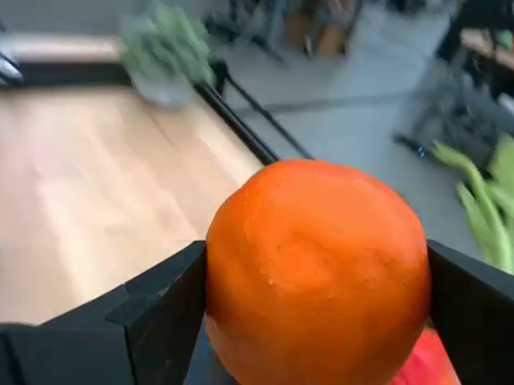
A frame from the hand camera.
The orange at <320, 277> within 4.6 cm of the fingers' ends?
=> Yes
